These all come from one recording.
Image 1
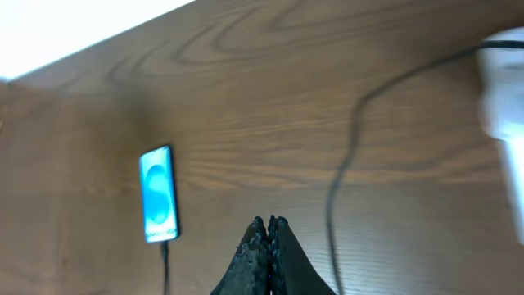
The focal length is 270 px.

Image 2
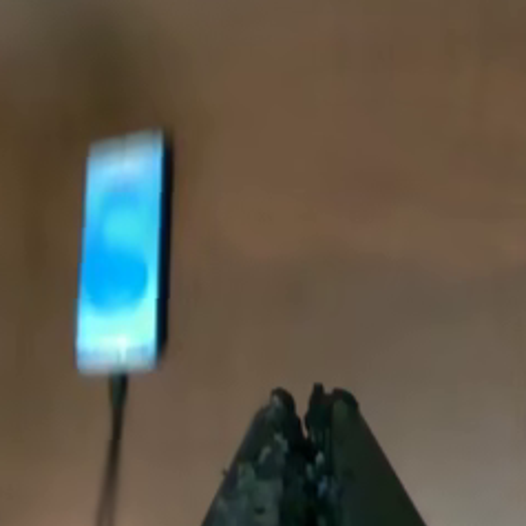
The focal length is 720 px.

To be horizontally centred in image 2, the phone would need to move right.
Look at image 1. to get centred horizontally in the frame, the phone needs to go right.
